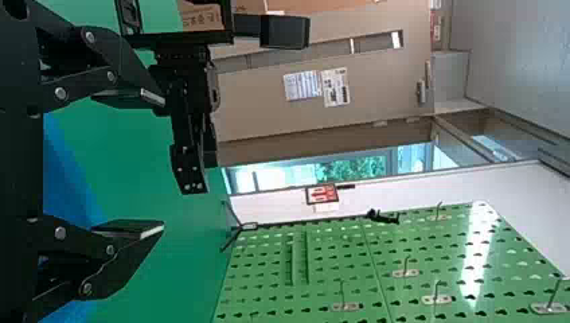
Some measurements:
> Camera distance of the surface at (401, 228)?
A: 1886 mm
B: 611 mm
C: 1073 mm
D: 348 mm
C
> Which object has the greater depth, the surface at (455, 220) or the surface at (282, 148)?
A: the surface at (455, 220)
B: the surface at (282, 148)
B
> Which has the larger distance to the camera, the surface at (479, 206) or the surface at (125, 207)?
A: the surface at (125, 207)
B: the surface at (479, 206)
B
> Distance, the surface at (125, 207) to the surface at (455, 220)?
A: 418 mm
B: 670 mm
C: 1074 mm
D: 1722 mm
C
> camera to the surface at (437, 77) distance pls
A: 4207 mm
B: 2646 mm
B
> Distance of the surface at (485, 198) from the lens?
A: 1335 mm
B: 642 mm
A
